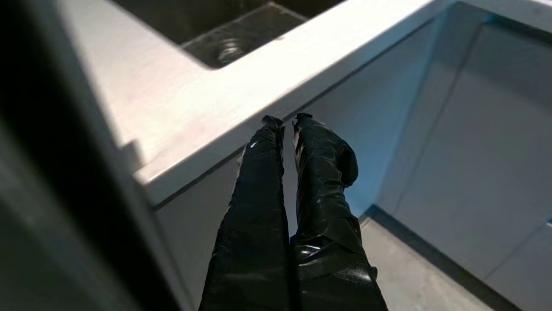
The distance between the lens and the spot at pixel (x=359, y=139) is 80.8 centimeters.
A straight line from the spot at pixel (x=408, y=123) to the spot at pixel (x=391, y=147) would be 8.5 centimeters long.
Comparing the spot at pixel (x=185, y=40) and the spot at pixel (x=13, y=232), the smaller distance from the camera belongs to the spot at pixel (x=13, y=232).
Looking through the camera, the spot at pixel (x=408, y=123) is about 97.6 centimeters away.
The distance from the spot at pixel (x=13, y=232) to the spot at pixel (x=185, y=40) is 82.2 centimeters.
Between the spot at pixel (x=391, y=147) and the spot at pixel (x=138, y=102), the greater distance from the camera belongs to the spot at pixel (x=391, y=147).
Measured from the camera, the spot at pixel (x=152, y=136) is 42.3 centimeters away.
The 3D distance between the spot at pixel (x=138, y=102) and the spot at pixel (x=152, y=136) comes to 6.8 centimeters.
